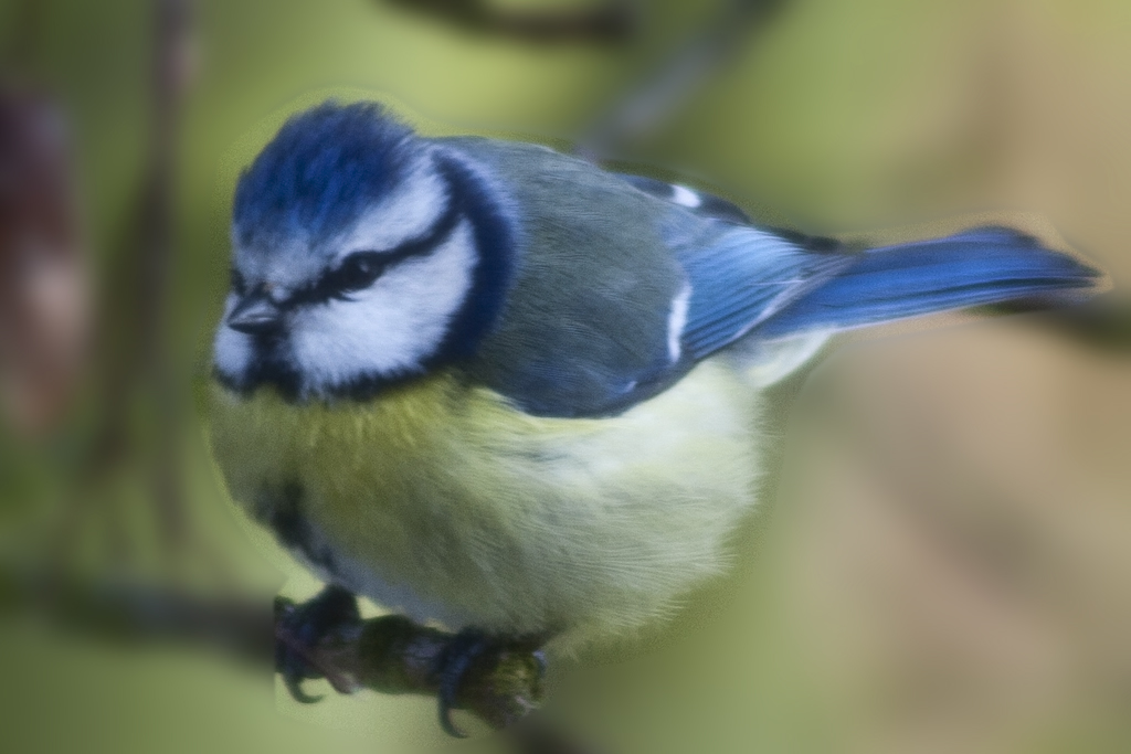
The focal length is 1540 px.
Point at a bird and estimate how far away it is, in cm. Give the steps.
Location: (527, 372)
Endpoints: (208, 399), (1090, 290)
Span in pixels = √((1090 - 208)² + (399 - 290)²) = 889 px
True span ≈ 9.1 cm
Depth = focal length · true span / span in pixels = 1540 · 9.1 / 889 = 15.8 cm
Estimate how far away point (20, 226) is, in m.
0.182
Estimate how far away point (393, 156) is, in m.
0.143
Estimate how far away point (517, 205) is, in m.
0.163
